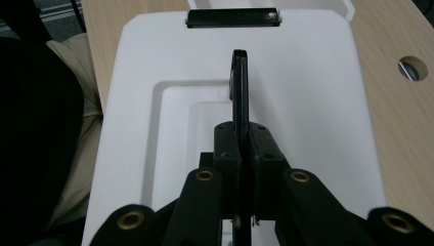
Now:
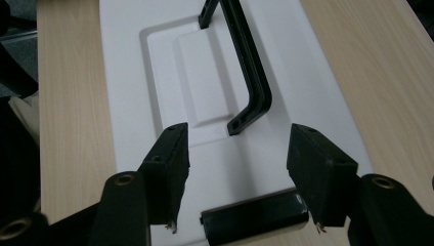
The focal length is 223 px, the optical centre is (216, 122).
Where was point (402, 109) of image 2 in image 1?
[374, 19]
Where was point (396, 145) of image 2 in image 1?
[372, 42]
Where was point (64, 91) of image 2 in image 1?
[107, 19]
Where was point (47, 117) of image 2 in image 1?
[95, 38]
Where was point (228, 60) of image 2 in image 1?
out of view
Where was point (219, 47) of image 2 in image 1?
out of view
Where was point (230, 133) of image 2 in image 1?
out of view
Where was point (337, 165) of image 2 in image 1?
on the gripper
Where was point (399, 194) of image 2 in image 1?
on the gripper
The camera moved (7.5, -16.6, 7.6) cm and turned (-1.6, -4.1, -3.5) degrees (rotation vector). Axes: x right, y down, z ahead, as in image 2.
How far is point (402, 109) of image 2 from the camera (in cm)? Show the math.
In image 1: (374, 19)
Lens distortion: small
Corrected for the turn = (374, 19) rotated by (1.6, 4.1, 3.5) degrees = (408, 16)
Parallax in y = 16 - 109 = -93 px
Pixels from centre = 16 - 122 = -106 px
Depth = (focal length * move down - pixels from centre * move ahead) / parallax = (223 * (-16.6) - (-106) * 7.6) / (-93) = (-3701.8 - (-805.6)) / (-93) = -2896.2 / (-93) = 31.1 cm
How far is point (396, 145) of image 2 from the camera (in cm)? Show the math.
In image 1: (372, 42)
Lens distortion: small
Corrected for the turn = (372, 42) rotated by (1.6, 4.1, 3.5) degrees = (404, 41)
Parallax in y = 41 - 145 = -104 px
Pixels from centre = 41 - 122 = -81 px
Depth = (focal length * move down - pixels from centre * move ahead) / parallax = (223 * (-16.6) - (-81) * 7.6) / (-104) = (-3701.8 - (-615.6)) / (-104) = -3086.2 / (-104) = 29.7 cm
